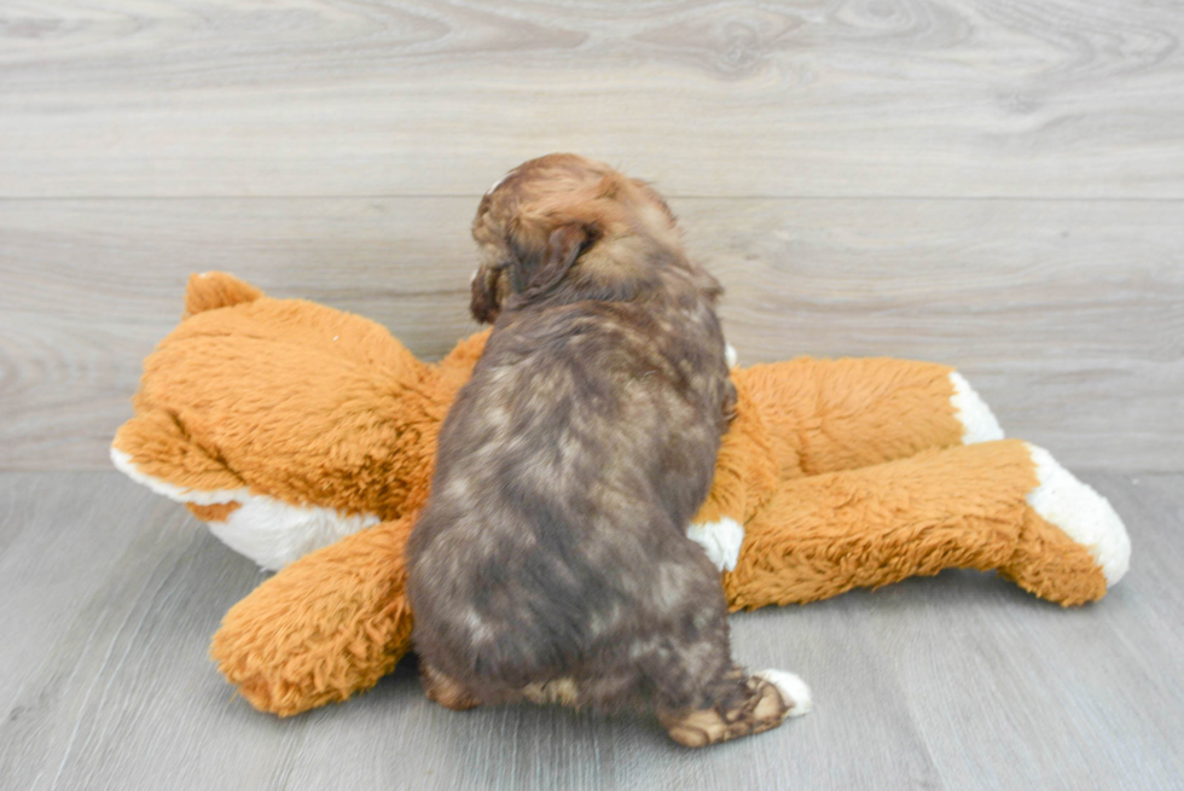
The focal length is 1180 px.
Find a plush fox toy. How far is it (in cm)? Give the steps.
Position in the image: (379, 411)
Edges: (111, 454), (1119, 519)
Apparent span = √((1119 − 111)² + (519 − 454)²) = 1010 px
Actual span ≈ 49.4 cm
Distance from the camera = focal length × actual span / apparent span = 1180 × 49.4 / 1010 = 57.7 cm
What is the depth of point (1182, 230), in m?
0.662
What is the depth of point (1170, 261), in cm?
66.8
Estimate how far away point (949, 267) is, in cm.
67.2
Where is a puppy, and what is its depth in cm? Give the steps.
Position in the image: (586, 469)
Edges: (572, 155), (601, 710)
Apparent span = √((601 − 572)² + (710 − 155)²) = 556 px
Actual span ≈ 23.3 cm
Distance from the camera = focal length × actual span / apparent span = 1180 × 23.3 / 556 = 49.4 cm
